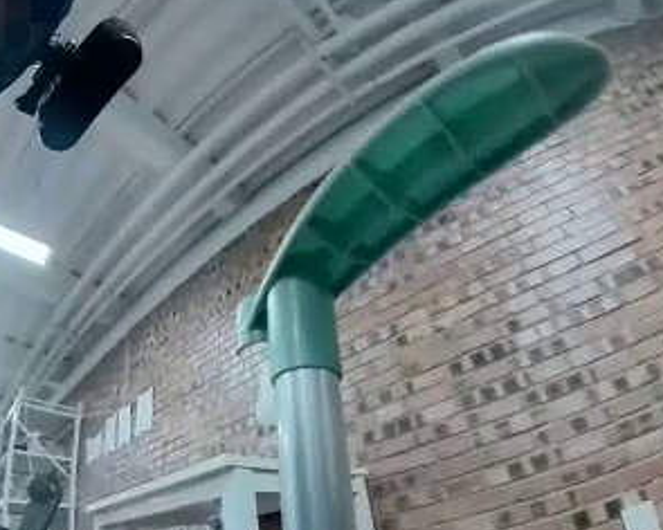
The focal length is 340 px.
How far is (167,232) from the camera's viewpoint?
224.7cm

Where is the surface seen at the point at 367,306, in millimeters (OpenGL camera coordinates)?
(140, -157, -1312)

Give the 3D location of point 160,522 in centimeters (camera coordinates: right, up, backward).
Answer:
(-53.8, -73.8, -75.0)

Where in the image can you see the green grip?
(446, 149)

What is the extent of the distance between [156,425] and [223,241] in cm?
124.3

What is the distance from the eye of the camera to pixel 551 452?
0.703 m

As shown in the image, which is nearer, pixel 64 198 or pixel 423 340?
pixel 423 340

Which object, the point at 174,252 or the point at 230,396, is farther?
the point at 174,252

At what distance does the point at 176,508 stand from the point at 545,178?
1.575 m

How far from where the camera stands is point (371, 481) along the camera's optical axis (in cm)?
91.2

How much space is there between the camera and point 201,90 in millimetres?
2031

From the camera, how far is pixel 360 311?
4.315 ft

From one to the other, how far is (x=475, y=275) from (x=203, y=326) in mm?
1486

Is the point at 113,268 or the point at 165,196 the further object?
the point at 113,268

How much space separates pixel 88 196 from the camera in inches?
90.28

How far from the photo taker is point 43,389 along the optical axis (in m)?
3.358

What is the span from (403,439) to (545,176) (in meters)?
1.094

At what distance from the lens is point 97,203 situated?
7.699ft
